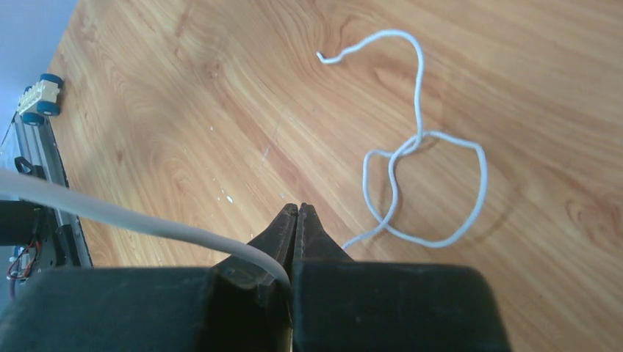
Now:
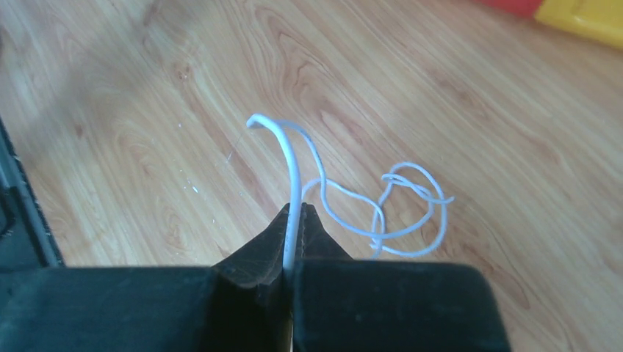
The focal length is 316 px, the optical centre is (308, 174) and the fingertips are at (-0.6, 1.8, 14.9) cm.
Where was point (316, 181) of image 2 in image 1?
[376, 160]
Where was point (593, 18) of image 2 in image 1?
out of view
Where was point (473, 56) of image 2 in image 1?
out of view
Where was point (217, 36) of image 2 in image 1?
[246, 22]
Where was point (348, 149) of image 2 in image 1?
[420, 109]
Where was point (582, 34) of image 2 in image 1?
out of view
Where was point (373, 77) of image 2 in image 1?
[442, 6]
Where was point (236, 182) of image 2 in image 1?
[276, 182]
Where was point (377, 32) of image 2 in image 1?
out of view
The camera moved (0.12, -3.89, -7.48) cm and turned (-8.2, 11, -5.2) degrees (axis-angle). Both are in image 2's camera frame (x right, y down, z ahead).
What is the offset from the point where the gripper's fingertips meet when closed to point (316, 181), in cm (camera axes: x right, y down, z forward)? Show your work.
In image 1: (376, 160)
Lens distortion: small
Corrected for the turn = (376, 160) rotated by (8.2, -11, 5.2) degrees = (318, 118)
Disparity in y = 118 - 181 = -63 px
Pixels from centre = 118 - 174 = -56 px
Depth = (focal length * move down - pixels from centre * move ahead) / disparity = (316 * (-3.89) - (-56) * (-7.48)) / (-63) = (-1229.24 - 418.88) / (-63) = -1648.12 / (-63) = 26.2 cm
Right of the camera = (x - centre x) * depth / focal length = (316 - 308) * 26.2 / 316 = 0.7 cm
Down from the camera = (y - centre y) * depth / focal length = (181 - 174) * 26.2 / 316 = 0.6 cm
Offset = (right, down, depth) - fingertips = (0.7, 0.6, 26.2) - (-0.6, 1.8, 14.9) = (1.3, -1.2, 11.3) cm
Between the fingers? no
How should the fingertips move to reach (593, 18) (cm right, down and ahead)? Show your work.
In image 1: out of view, so can't triangulate
Depth by eye: about 17.3 cm
Right of the camera = (x - centre x) * depth / focal length = (593 - 308) * 17.3 / 316 = 15.6 cm
Down from the camera = (y - centre y) * depth / focal length = (18 - 174) * 17.3 / 316 = -8.5 cm
Offset = (right, down, depth) - fingertips = (15.6, -8.5, 17.3) - (-0.6, 1.8, 14.9) = (16.2, -10.3, 2.4) cm
Between the fingers? no
